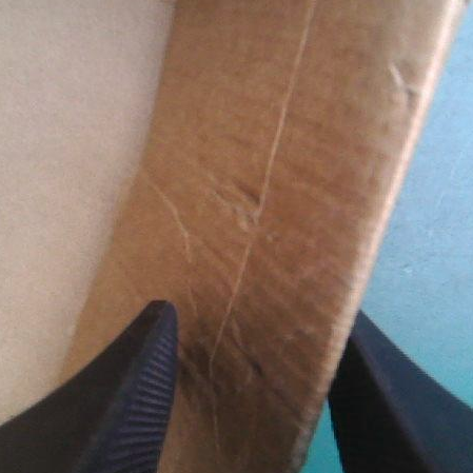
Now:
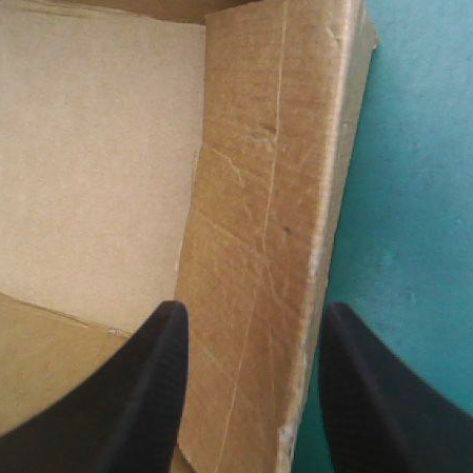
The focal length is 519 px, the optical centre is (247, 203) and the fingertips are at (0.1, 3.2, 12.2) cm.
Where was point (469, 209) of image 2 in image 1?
[420, 256]
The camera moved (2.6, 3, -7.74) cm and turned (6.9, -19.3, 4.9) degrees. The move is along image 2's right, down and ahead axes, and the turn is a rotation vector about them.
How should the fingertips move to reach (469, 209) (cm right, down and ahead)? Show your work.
Match in image 1: (420, 256)
Lens distortion: small
With the camera's turn undone = (420, 256) rotated by (-6.9, 19.3, -4.9) degrees = (664, 311)
Parallax in x = 664 − 469 = 195 px
Pixels from centre = 664 − 247 = 417 px
Depth = (focal length × move right − pixels from centre × move ahead) ÷ parallax = (519 × 2.6 − 417 × (-7.74)) ÷ 195 = (1349.4 − (-3227.58)) ÷ 195 = 4576.98 ÷ 195 = 23.5 cm
Right of the camera = (x − centre x) × depth ÷ focal length = (469 − 247) × 23.5 ÷ 519 = 10.1 cm
Down from the camera = (y − centre y) × depth ÷ focal length = (209 − 203) × 23.5 ÷ 519 = 0.3 cm
From the fingertips = (right, down, depth) − fingertips = (10.1, 0.3, 23.5) − (0.1, 3.2, 12.2) = (10.0, -2.9, 11.3) cm
Between the fingers? no
